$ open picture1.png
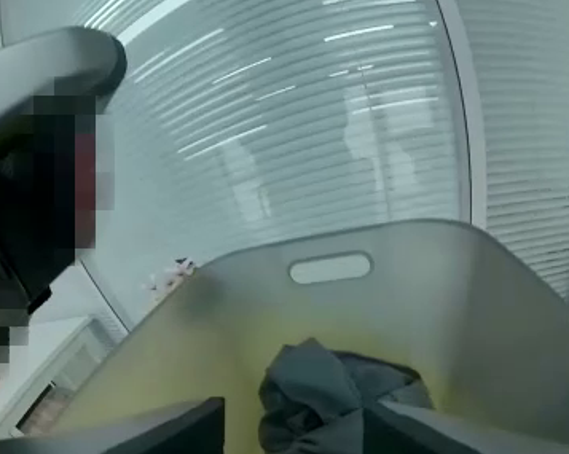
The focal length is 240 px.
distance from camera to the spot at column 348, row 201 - 476 millimeters
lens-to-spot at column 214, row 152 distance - 493 millimeters
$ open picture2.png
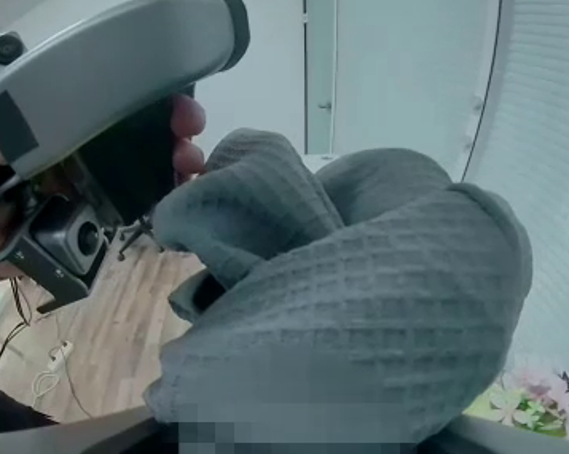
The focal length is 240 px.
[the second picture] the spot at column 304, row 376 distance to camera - 55 millimeters
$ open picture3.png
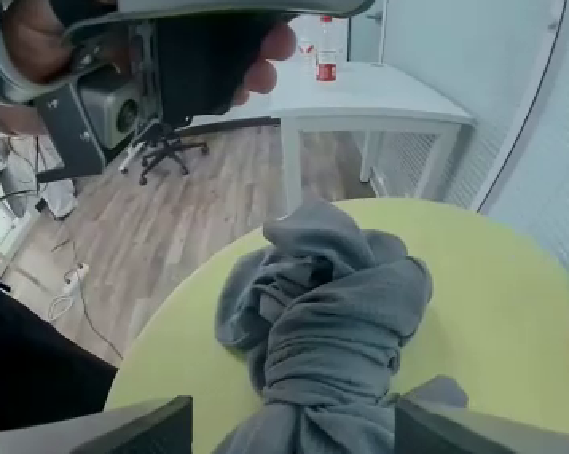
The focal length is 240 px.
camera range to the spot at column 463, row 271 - 284 millimeters
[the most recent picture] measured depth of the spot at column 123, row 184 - 1912 millimeters
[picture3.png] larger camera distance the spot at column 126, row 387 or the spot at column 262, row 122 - The spot at column 262, row 122
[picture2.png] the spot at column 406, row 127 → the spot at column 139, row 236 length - 2281 millimeters
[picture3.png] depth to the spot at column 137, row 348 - 238 millimeters
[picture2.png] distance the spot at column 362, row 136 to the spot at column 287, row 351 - 1228 millimeters
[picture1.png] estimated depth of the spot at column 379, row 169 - 443 millimeters
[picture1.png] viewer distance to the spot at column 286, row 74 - 418 millimeters
